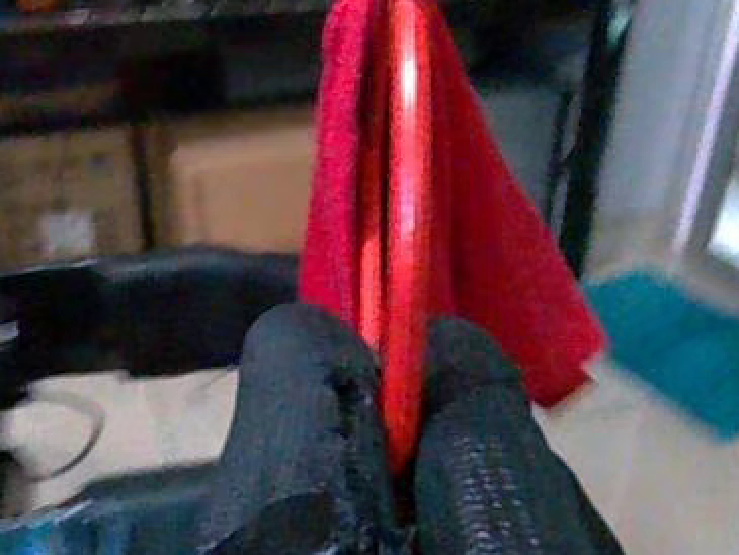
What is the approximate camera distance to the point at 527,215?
0.139 meters

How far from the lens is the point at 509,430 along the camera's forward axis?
7.0 centimetres

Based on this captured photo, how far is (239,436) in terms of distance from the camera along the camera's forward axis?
0.068m

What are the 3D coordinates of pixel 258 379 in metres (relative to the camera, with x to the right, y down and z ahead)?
(-0.010, 0.009, 0.073)

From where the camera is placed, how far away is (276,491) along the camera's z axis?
0.062 metres

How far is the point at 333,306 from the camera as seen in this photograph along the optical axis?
10.3 cm

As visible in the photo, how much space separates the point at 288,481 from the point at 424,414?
0.69 inches

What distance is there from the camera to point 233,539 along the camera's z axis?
60 millimetres

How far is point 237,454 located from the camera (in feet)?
0.218

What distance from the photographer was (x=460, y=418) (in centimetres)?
7.2

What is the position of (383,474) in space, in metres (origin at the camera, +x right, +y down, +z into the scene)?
(0.001, 0.016, 0.067)

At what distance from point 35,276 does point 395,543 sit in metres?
0.136

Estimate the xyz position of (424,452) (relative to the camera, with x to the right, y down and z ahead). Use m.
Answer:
(0.005, 0.015, 0.071)

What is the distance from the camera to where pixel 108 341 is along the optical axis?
0.175 m

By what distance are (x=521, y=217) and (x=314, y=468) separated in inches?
3.29
